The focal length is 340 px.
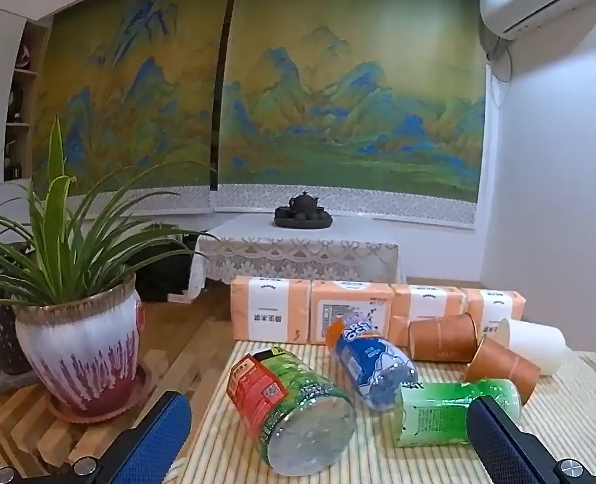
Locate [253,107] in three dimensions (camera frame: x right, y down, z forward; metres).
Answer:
(-0.246, -0.733, 1.703)

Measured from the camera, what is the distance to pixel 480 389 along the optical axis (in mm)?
248

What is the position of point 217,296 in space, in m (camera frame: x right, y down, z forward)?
(-0.362, 0.237, 1.461)

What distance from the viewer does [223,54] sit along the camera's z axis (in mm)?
1632

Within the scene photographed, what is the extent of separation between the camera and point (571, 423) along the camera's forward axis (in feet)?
0.820

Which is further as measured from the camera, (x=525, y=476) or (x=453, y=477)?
(x=453, y=477)

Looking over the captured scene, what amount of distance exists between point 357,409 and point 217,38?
1938 millimetres

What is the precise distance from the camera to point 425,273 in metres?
1.821

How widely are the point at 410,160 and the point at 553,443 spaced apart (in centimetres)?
164.7

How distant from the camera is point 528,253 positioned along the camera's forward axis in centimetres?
130.7

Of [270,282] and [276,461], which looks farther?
[270,282]

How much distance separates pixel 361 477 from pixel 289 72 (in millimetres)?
1815

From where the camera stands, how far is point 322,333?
1.476 feet

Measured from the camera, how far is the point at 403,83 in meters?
1.615

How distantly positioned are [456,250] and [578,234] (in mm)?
851

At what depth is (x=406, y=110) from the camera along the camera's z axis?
1.646 meters

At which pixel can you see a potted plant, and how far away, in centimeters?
(82,344), 25.7 centimeters

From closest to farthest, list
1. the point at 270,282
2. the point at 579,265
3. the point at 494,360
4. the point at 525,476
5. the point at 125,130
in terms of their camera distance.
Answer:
the point at 525,476
the point at 494,360
the point at 270,282
the point at 579,265
the point at 125,130

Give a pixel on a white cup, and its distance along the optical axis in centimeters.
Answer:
[535,345], 34.1 centimeters
